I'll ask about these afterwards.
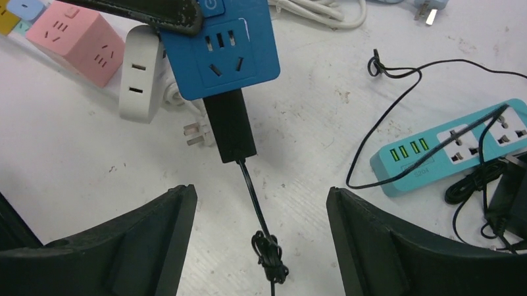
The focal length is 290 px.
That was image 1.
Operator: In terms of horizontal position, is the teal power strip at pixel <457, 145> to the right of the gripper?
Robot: Yes.
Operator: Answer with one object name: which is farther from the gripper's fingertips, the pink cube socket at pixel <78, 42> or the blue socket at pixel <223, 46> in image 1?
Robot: The pink cube socket.
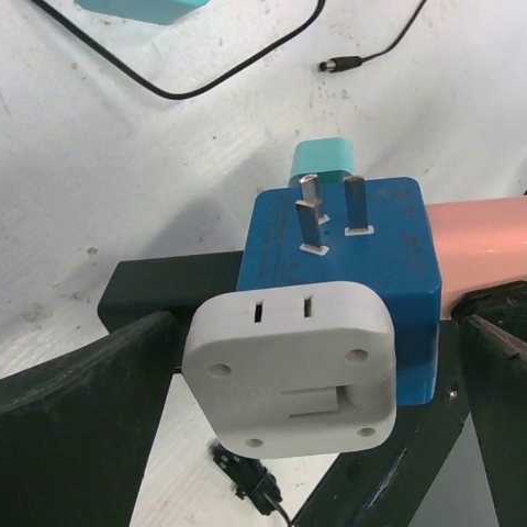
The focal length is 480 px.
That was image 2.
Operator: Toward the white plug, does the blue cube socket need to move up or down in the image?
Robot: Down.
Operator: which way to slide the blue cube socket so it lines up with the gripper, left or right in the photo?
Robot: Left.
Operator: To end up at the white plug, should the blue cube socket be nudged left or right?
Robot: Left.
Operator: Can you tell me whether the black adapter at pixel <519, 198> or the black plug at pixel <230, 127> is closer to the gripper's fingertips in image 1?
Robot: The black plug.
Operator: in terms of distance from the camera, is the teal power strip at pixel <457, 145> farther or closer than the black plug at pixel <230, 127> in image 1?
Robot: Farther.
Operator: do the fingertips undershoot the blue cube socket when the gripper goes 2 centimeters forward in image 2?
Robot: No.
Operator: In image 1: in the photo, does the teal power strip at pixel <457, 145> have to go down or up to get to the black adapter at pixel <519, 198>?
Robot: Down.
